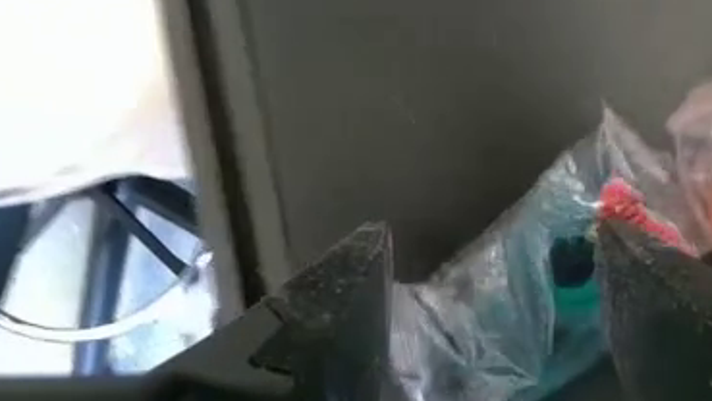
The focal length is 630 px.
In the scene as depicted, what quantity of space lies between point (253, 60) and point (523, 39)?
5.9cm

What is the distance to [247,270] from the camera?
14.2 cm

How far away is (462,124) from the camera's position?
12.7 centimetres

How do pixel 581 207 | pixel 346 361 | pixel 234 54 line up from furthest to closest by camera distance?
pixel 234 54
pixel 581 207
pixel 346 361

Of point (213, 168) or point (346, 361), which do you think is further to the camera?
point (213, 168)

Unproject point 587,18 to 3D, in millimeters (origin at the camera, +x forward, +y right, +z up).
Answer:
(118, 46, 37)

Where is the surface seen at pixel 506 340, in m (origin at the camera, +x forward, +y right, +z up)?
(0.121, 0.029, -0.027)

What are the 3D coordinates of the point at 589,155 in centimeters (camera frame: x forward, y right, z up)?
(11.7, 4.6, 0.9)

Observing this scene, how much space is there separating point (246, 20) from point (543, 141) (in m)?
0.070

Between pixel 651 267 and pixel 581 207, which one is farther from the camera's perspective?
pixel 581 207

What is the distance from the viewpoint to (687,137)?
0.112 m

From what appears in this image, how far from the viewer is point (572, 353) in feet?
0.389

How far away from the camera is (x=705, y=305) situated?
0.231ft

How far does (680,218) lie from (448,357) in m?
0.052

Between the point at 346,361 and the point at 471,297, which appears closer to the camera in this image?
the point at 346,361

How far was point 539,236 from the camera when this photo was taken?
11.8cm

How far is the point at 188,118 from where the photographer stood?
0.476ft

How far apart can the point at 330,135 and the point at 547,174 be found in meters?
0.046

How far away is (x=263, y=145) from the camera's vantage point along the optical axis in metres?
0.140

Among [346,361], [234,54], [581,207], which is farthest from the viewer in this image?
[234,54]

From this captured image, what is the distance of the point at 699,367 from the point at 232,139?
0.339 ft

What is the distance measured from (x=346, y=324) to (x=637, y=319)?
0.153 ft

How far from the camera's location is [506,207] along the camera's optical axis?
0.124m
